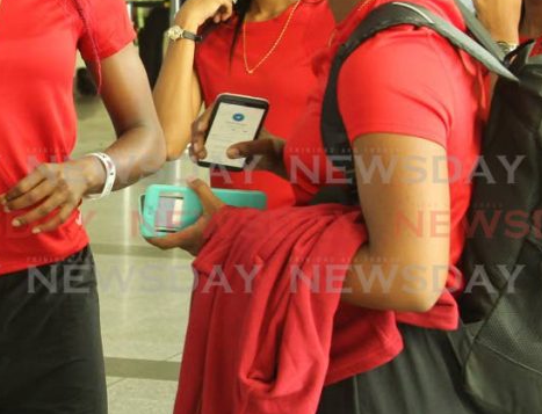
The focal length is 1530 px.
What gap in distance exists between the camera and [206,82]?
10.9ft

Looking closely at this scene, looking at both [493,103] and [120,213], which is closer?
[493,103]

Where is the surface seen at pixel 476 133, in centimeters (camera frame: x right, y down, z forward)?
(28, -10, 209)

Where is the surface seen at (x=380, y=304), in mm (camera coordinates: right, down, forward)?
(138, 123, 1965)

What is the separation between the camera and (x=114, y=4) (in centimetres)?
252

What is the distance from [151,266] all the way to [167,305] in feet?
2.67

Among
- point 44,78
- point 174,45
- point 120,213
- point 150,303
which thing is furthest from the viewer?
point 120,213

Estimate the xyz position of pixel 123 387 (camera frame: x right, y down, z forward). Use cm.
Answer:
(-50, 61, 522)

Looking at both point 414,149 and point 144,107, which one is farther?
point 144,107

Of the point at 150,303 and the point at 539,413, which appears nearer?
the point at 539,413

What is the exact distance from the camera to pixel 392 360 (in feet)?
6.77

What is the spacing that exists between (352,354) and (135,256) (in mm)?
5479

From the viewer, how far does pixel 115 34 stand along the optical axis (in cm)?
252

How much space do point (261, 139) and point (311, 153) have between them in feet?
1.26

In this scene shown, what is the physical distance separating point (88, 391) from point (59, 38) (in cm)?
56

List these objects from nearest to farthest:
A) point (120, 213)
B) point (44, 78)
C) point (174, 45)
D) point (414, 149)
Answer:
1. point (414, 149)
2. point (44, 78)
3. point (174, 45)
4. point (120, 213)

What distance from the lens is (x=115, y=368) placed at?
548 centimetres

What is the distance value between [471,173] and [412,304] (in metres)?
0.22

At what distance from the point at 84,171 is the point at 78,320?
0.82 ft

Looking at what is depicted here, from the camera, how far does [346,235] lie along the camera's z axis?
1968mm

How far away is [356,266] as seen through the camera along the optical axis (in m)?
1.96

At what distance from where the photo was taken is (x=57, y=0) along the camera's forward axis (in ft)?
7.96

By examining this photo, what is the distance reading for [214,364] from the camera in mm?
2061
